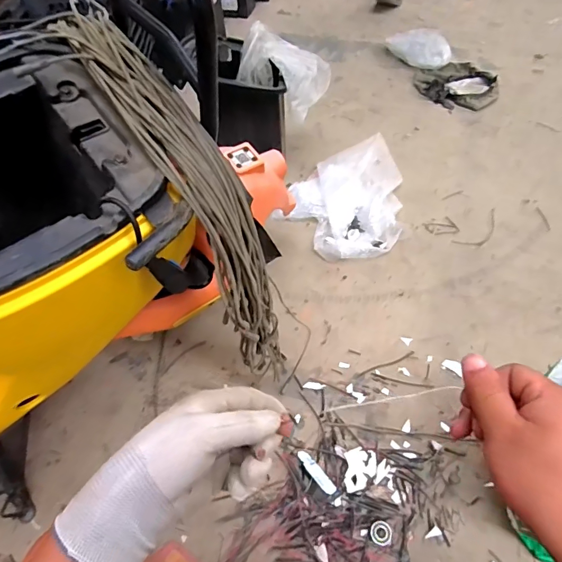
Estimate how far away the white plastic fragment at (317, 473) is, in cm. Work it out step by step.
Edge pixels: (298, 451), (333, 494)
Physical size ≈ 10.2 cm
Apparent size = sqrt((333 - 298)^2 + (494 - 451)^2) = 55 px
Focal length ≈ 420 px
Distance from the camera = focal length * physical size / apparent size = 420 * 10.2 / 55 = 77.9 cm
